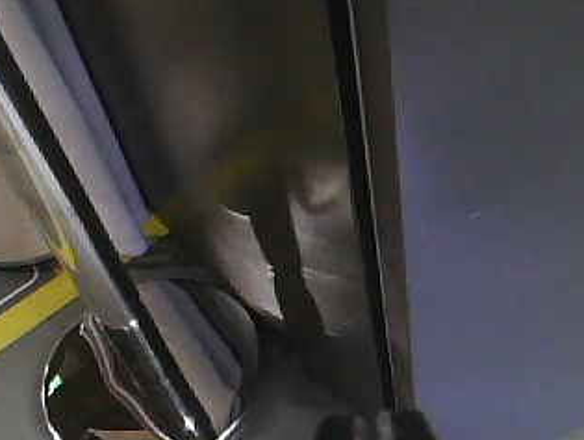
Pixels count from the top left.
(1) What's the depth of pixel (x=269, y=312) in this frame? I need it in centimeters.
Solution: 121.2
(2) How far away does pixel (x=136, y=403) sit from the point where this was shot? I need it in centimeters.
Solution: 120.9
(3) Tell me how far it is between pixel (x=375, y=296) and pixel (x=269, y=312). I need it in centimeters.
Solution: 39.0
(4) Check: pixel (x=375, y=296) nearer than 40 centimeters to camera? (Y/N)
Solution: N.
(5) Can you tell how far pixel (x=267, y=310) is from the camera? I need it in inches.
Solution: 47.8
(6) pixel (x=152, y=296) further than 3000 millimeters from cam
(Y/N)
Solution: N.
